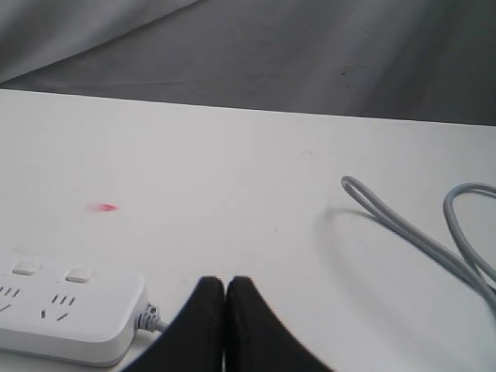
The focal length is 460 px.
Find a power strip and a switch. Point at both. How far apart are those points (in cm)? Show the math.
Power strip: pixel (14, 302), depth: about 32.1 cm
Switch: pixel (24, 268), depth: about 35.1 cm
Gap in the image plane: about 2.0 cm
Depth gap = 35.1 - 32.1 = 3.0 cm
Distance = sqrt(gap in the image plane^2 + depth gap^2) = sqrt(2.0^2 + 3.0^2) = 3.6 cm
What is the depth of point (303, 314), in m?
0.356
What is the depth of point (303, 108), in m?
1.246
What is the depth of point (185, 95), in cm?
126.2
